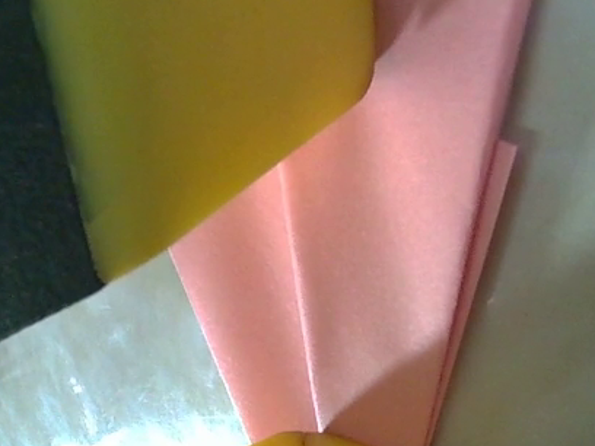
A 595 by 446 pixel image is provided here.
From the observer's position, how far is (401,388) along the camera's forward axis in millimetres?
77

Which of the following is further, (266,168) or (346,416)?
(346,416)

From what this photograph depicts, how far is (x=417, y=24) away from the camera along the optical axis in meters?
0.065

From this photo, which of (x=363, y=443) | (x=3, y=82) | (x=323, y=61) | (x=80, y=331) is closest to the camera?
(x=3, y=82)

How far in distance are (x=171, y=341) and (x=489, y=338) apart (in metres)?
0.079

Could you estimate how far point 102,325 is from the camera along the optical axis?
15.3 cm

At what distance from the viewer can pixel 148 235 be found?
48 millimetres

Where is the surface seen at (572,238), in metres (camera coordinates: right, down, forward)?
(0.028, 0.002, 0.058)

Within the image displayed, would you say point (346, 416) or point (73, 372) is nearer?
point (346, 416)

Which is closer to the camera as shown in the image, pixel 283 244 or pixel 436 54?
pixel 436 54

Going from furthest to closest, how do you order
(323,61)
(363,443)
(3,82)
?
(363,443) > (323,61) > (3,82)

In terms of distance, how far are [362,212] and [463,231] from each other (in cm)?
1.5

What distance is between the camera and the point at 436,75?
0.065 m

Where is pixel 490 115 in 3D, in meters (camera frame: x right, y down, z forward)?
(0.021, -0.011, 0.061)

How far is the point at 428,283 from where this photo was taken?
0.071 metres

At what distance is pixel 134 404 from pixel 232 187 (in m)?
0.113

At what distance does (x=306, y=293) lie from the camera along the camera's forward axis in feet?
0.286

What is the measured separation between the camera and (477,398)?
70 millimetres

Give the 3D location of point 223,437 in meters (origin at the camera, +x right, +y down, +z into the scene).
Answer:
(-0.015, 0.045, 0.118)

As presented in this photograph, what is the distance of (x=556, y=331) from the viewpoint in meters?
0.061

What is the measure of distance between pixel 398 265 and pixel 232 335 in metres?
0.043
